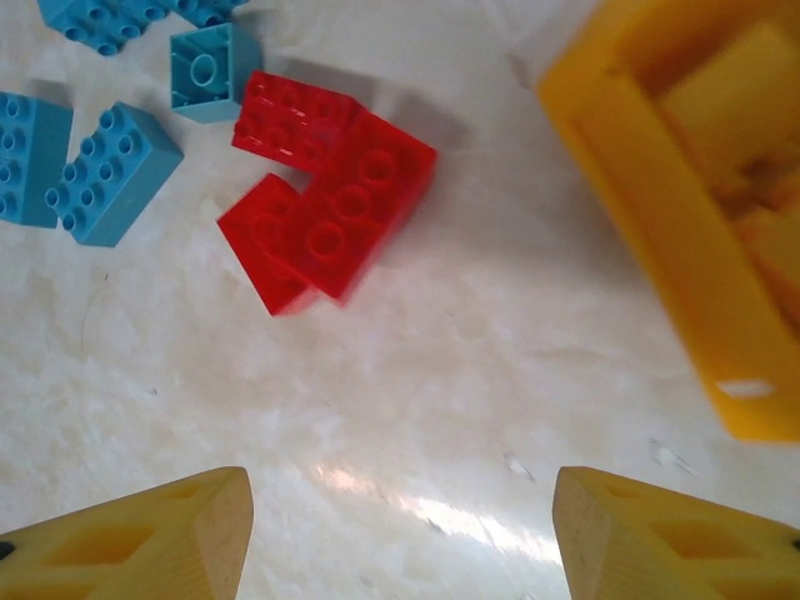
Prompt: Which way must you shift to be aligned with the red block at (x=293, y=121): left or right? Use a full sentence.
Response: Relative to the end effector, the red block at (x=293, y=121) falls on the left.

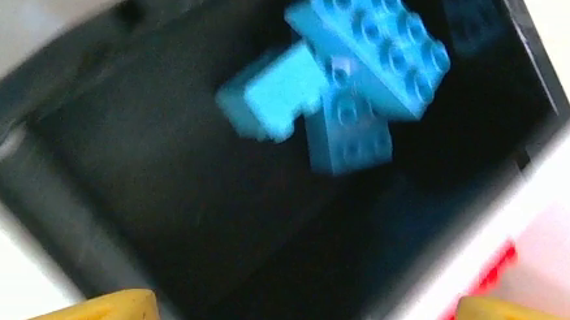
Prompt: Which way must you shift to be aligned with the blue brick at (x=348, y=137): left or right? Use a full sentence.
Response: Relative to the end effector, the blue brick at (x=348, y=137) falls on the right.

